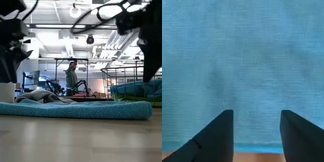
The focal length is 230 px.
* **camera range to the towel at (255,50):** 6.8 inches.
* **the surface at (298,91) camera distance:** 6.6 inches.
* **camera depth of the surface at (187,66):** 6.9 inches.
* **the surface at (314,15) depth:** 6.9 inches.
* **the surface at (208,148)-to-surface at (286,138) depth gap:** 1.1 inches.
